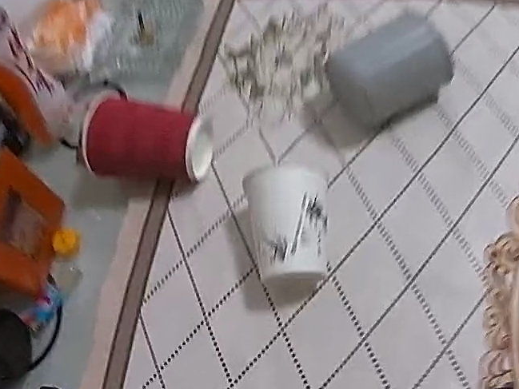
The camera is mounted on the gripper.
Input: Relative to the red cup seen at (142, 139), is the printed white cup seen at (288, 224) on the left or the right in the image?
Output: Right.
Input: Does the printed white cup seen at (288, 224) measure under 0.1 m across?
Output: Yes.
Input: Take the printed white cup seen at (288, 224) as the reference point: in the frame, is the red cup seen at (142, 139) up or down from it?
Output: Up.
